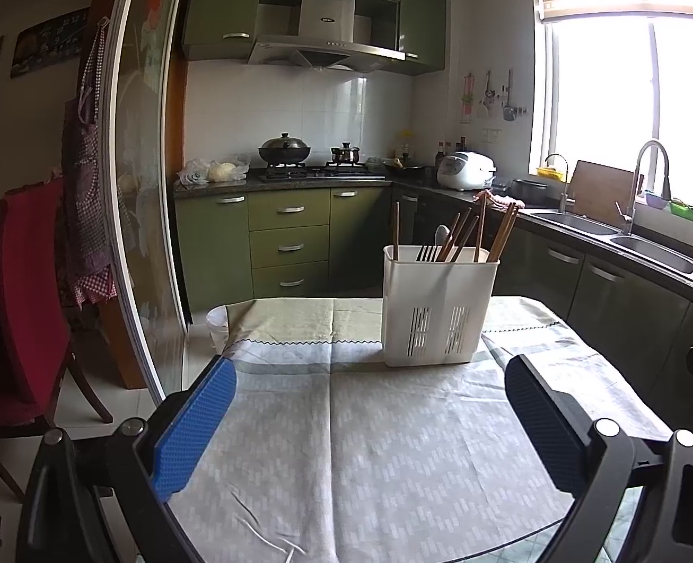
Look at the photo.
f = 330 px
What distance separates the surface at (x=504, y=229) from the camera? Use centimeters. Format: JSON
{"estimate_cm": 37.2}

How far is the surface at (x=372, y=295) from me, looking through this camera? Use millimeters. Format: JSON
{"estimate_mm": 2189}

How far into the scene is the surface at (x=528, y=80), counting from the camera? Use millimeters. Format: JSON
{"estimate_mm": 1389}

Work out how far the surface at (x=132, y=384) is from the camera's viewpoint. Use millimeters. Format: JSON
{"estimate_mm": 1243}

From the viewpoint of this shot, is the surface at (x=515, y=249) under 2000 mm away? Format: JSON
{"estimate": true}

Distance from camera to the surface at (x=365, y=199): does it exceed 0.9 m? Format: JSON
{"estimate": true}

